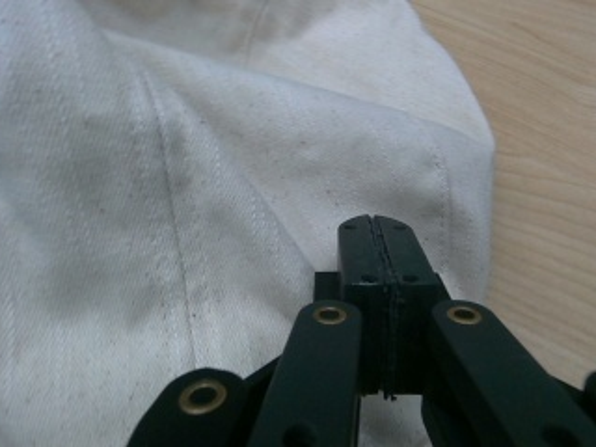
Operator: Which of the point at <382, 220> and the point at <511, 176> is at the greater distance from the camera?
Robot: the point at <511, 176>
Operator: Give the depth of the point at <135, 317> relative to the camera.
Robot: 4.9 in
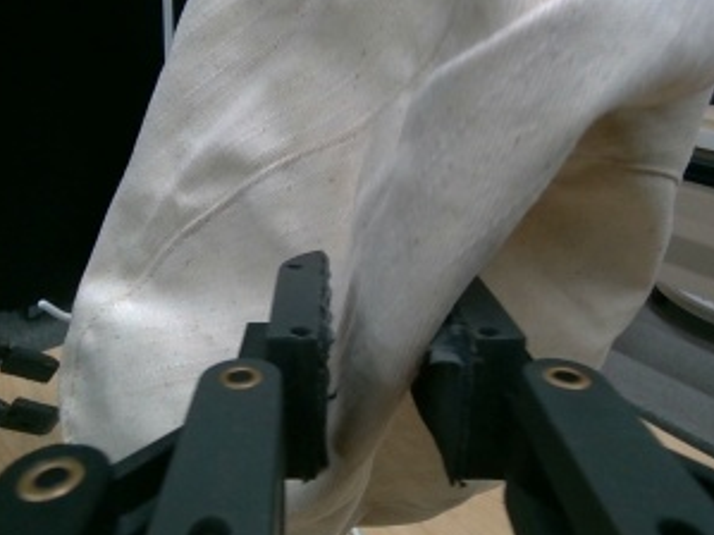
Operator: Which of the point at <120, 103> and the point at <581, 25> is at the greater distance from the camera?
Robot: the point at <120, 103>
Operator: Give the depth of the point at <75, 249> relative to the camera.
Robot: 55.0 in
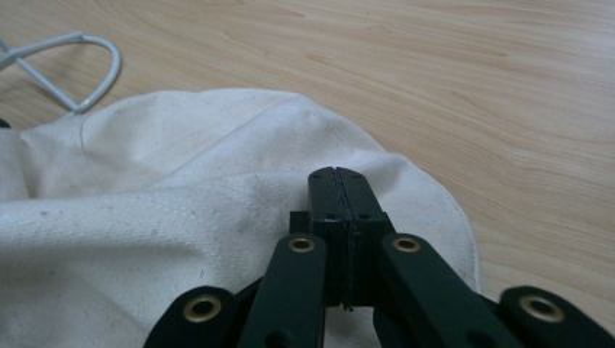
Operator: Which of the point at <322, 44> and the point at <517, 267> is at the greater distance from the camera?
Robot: the point at <322, 44>
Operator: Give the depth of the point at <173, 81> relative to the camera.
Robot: 10.0 in
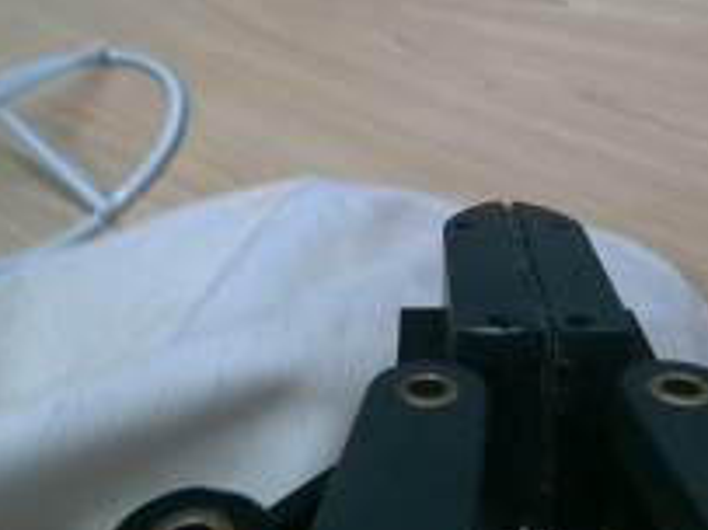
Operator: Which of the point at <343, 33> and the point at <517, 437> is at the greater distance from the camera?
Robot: the point at <343, 33>
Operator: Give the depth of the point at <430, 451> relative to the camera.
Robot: 2.5 in
